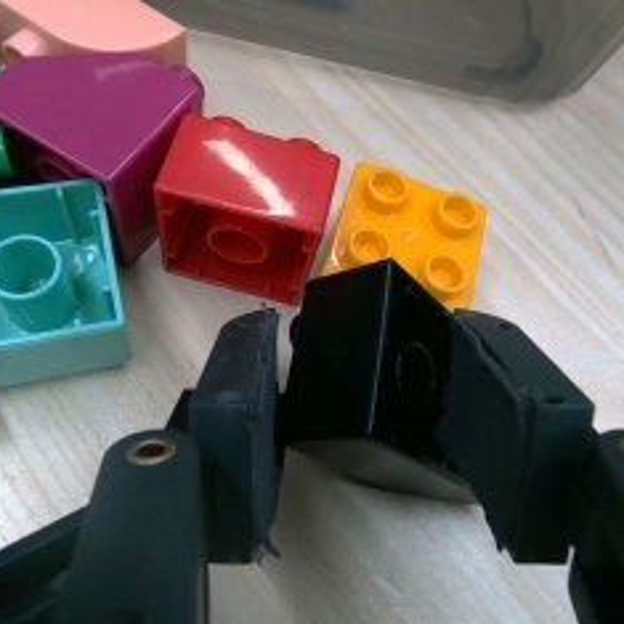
Input: Does the mint block @ (22, 282) fall inside the left half of the frame?
Output: Yes.
Input: Which way, right or left, is the wrong direction to pan the camera to centre the orange block @ (412, 245)?
Output: Left.
Input: To list the mint block @ (22, 282) after the red block @ (248, 203) when naming things across the image from one edge to the other, which edge, right or left, do you begin at?
Output: Right.
Input: If you slide a card upward over the picture from the bottom, which of the orange block @ (412, 245) or the black block @ (378, 365) disappears sooner?
Output: The black block.
Input: Approaching the black block @ (378, 365) to sweep it apart from the magenta block @ (91, 126): come at it from the right or left, in camera terms?
Output: Left.
Input: If some code reports x(the magenta block @ (91, 126)) < x(the orange block @ (412, 245)) for this photo, which way across the image, right or left, does its x-axis run?
Output: Right.
